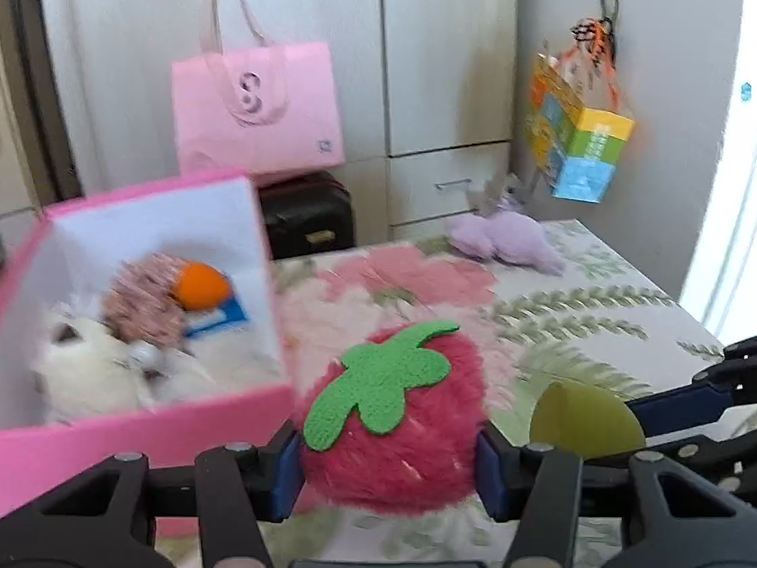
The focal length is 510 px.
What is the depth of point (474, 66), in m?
1.101
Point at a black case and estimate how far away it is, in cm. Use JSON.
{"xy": [307, 214], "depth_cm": 92.5}
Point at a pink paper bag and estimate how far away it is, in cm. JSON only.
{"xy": [257, 105], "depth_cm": 87.9}
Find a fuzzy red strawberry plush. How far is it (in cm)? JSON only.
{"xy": [392, 410], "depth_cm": 13.2}
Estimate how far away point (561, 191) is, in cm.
89.6
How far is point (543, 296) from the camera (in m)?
0.455
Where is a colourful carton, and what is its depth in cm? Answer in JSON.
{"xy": [581, 146], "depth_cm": 81.7}
